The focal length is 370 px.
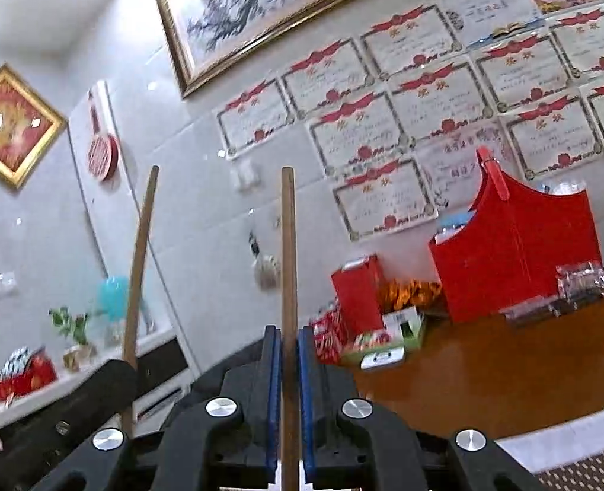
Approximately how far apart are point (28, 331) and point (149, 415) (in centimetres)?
59.8

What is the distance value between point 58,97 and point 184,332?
141.6 centimetres

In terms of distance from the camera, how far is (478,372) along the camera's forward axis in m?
0.566

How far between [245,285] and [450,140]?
2.744 ft

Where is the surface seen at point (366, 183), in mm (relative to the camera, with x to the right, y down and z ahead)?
(190, -182, 1055)

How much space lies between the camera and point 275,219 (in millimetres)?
1200

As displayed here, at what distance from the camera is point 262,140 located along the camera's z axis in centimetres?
116.9

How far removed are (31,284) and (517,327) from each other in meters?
1.664

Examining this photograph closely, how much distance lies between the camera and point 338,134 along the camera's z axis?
3.486 ft

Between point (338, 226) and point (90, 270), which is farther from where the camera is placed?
point (90, 270)

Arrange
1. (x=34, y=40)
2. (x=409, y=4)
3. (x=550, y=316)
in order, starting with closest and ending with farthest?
(x=550, y=316)
(x=409, y=4)
(x=34, y=40)

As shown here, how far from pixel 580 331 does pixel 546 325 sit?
91 mm

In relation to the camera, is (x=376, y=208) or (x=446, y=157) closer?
(x=446, y=157)

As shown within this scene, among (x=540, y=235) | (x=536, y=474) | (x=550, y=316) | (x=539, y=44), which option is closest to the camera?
(x=536, y=474)

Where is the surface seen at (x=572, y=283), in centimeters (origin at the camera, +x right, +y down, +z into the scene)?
(59.2, 8.1, 63.8)

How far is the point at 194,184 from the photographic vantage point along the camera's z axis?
1315 millimetres

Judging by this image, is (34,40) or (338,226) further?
(34,40)

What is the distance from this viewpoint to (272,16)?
1.057 meters

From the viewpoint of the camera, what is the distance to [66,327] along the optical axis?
1.185 metres

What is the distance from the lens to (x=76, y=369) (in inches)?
41.40

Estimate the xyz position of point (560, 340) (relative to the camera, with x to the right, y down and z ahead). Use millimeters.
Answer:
(462, 168, 517)

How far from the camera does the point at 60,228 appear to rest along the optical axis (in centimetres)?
142.0

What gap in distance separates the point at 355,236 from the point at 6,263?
1366 millimetres
